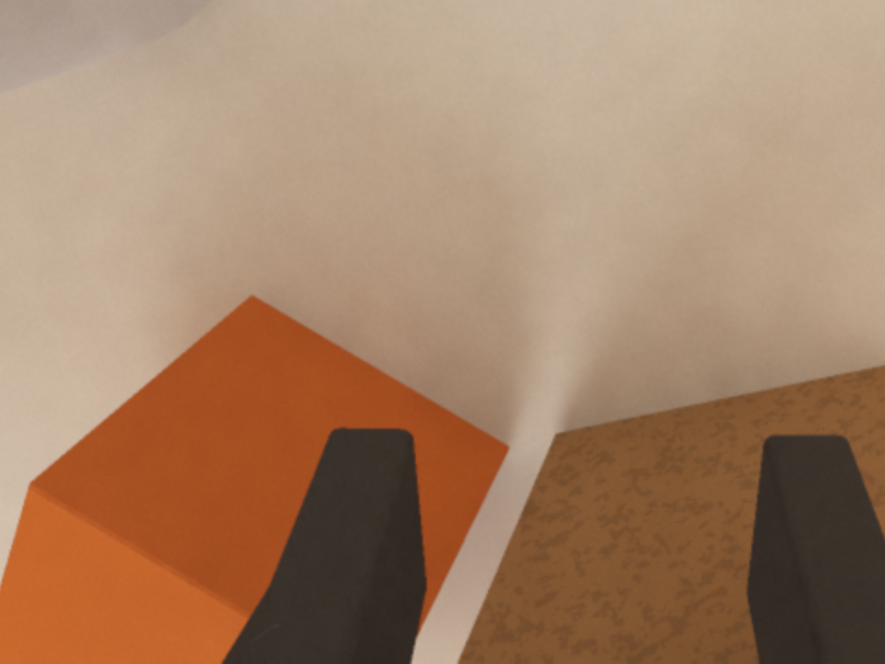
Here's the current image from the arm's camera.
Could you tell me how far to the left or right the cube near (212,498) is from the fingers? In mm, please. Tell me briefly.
From here, 47 millimetres left.
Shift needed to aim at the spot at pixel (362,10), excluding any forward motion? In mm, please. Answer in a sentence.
The move is 31 millimetres left and 30 millimetres up.
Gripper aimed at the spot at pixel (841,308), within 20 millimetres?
no
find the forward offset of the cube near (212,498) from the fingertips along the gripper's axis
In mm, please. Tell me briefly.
About 26 millimetres.
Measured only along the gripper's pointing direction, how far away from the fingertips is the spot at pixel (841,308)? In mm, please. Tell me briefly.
Around 47 millimetres forward.
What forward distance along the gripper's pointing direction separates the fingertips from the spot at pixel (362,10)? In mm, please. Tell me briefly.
Approx. 63 millimetres.
